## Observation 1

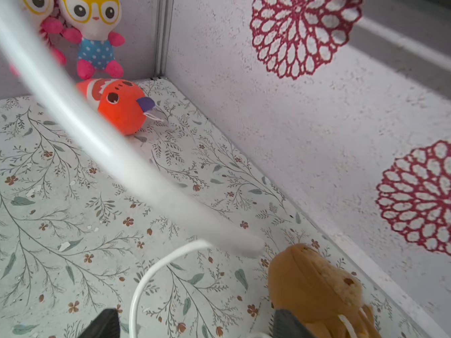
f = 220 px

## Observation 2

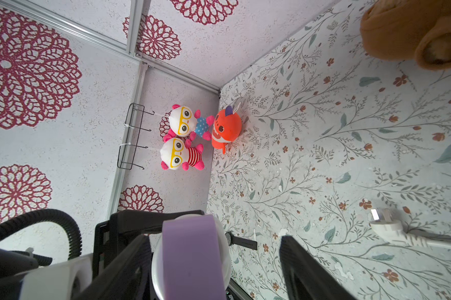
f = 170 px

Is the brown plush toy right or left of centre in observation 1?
right

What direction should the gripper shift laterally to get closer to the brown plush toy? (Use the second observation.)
right

